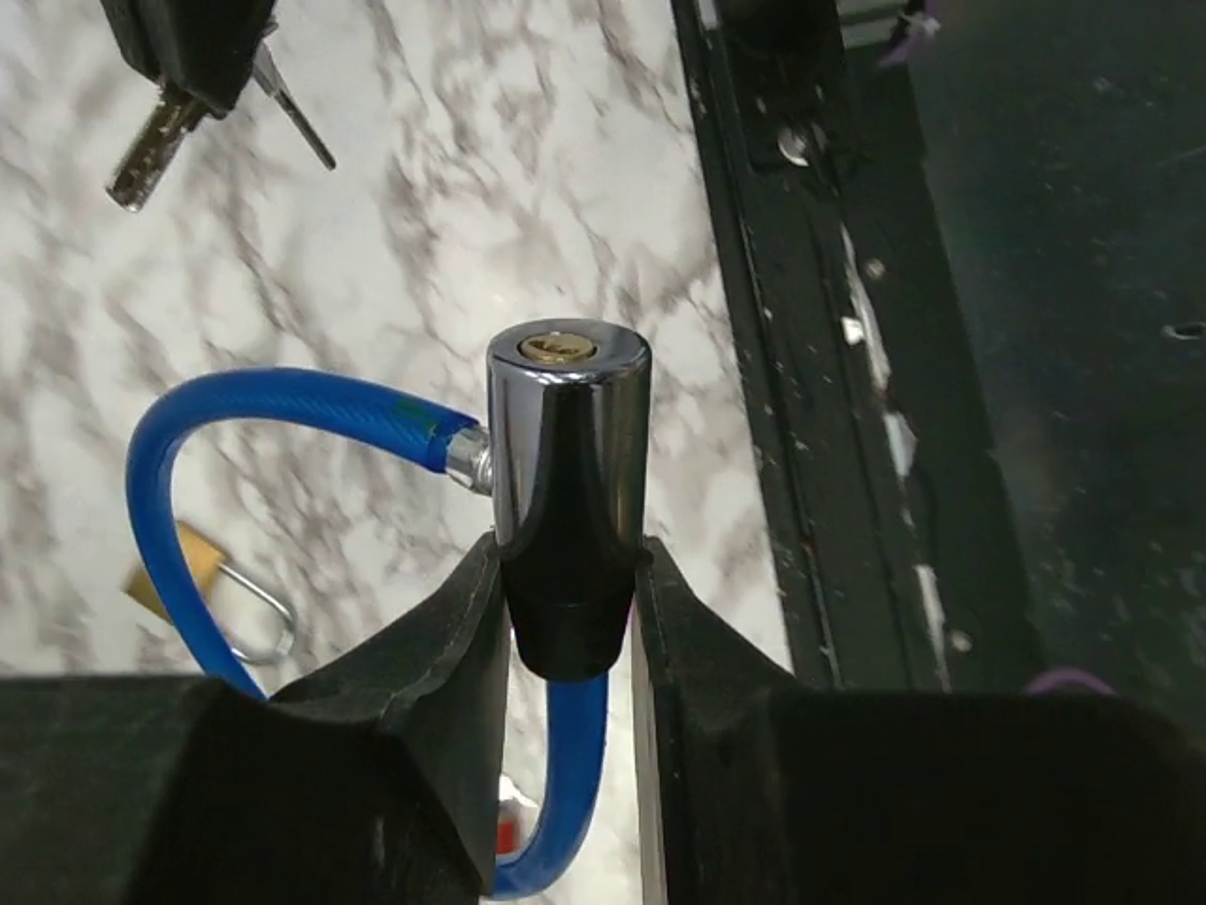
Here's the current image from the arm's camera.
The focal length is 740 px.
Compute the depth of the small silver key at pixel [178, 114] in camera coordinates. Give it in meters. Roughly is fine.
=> 0.13 meters
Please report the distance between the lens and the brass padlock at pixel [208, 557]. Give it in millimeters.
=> 477 millimeters
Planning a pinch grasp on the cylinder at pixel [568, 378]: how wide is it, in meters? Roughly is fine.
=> 0.02 meters
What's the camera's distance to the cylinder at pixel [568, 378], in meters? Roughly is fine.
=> 0.10 meters
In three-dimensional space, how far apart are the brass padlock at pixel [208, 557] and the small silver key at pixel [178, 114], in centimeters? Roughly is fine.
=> 42 centimeters
